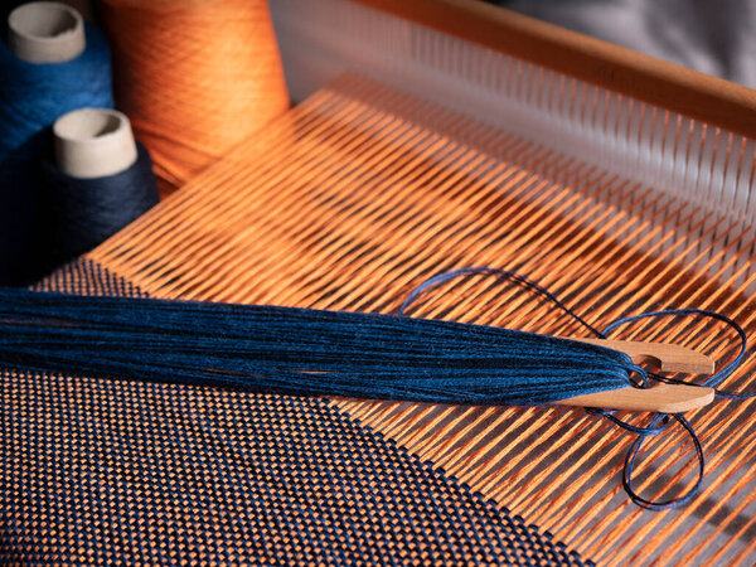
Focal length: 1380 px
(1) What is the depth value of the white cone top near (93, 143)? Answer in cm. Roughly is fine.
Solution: ~75 centimetres
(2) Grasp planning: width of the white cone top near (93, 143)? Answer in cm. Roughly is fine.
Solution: ~4 centimetres
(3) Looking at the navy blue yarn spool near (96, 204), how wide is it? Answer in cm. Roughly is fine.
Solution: ~7 centimetres
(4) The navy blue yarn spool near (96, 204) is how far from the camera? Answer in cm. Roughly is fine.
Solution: ~77 centimetres
